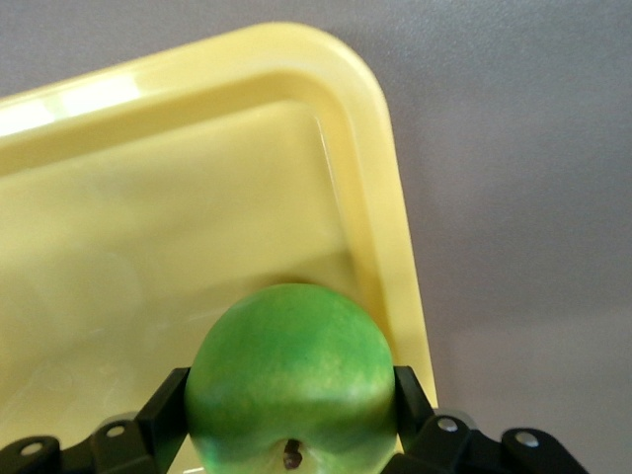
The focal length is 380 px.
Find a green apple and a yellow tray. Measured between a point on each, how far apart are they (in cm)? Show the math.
Green apple: pixel (290, 389), depth ≈ 11.6 cm
Yellow tray: pixel (181, 180), depth ≈ 16.2 cm
Offset in the image plane ≈ 8.6 cm
Depth offset = 16.2 − 11.6 = 4.6 cm
Straight-line distance = √(offset in the image plane² + depth offset²) = √(8.6² + 4.6²) = 9.8 cm
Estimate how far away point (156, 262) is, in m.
0.177
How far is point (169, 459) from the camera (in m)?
0.125
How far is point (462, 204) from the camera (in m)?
0.170
